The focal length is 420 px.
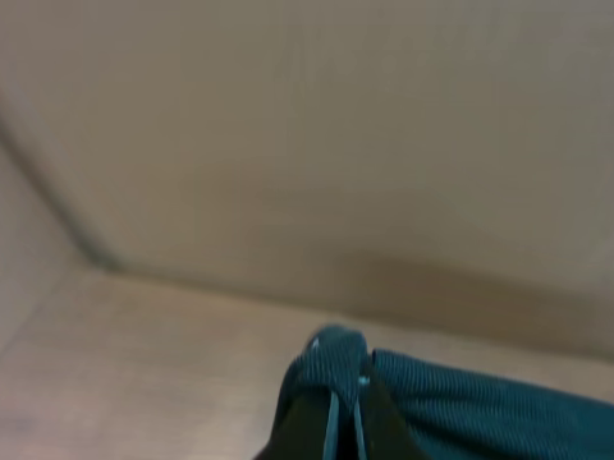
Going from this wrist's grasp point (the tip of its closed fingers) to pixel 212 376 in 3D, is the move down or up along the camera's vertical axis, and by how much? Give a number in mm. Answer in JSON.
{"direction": "down", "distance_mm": 186}

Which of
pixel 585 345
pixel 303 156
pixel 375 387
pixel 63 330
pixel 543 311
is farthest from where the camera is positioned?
pixel 63 330

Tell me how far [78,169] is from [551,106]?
0.556m

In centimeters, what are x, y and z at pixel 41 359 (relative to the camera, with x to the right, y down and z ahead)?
(-39.4, 19.4, 65.4)

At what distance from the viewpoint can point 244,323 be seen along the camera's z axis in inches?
27.55

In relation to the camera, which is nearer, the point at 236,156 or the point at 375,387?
the point at 375,387

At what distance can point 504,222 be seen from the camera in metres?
0.455

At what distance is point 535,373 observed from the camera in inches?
24.92

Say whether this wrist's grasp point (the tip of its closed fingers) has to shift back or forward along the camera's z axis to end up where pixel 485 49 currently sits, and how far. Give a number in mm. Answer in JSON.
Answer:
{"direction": "forward", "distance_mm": 218}

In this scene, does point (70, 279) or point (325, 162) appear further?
point (70, 279)

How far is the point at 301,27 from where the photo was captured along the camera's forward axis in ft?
1.115

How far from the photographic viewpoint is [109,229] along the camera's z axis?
26.35 inches

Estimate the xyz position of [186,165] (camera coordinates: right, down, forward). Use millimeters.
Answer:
(-142, -77, 509)

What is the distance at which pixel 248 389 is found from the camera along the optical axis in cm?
62.3

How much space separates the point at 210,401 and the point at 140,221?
0.922 ft

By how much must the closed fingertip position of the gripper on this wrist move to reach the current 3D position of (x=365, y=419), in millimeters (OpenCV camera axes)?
(1, -4, -30)

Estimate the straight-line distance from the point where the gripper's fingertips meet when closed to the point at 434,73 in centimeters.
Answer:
31.2

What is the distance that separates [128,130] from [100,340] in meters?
0.364

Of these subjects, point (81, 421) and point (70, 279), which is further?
point (70, 279)

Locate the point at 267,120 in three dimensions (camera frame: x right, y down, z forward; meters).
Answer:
(-0.038, -0.110, 0.425)

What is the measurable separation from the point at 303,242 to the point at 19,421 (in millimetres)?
452

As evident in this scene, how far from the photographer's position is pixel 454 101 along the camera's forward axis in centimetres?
35.5

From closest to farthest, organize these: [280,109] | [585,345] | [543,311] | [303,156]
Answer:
[280,109]
[303,156]
[543,311]
[585,345]

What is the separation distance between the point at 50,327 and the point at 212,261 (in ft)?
0.915

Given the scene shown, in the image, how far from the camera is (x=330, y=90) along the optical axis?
378mm

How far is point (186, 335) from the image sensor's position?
0.685 meters

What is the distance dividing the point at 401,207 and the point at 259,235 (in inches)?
8.29
